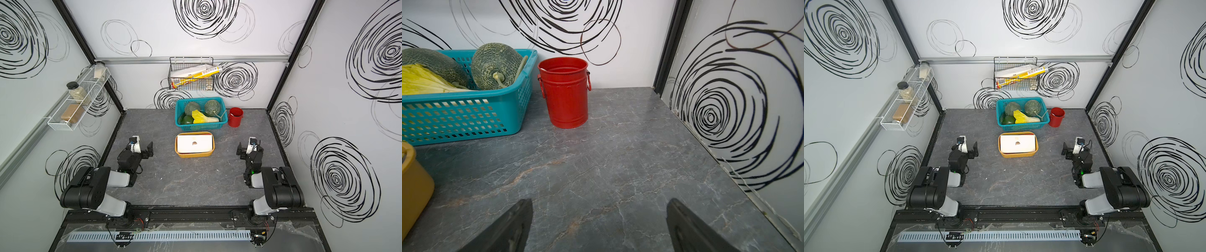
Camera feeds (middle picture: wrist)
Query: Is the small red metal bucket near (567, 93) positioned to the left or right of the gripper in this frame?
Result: Left.
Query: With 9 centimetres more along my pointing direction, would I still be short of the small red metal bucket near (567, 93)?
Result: Yes.
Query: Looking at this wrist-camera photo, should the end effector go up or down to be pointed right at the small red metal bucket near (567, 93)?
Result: Up.
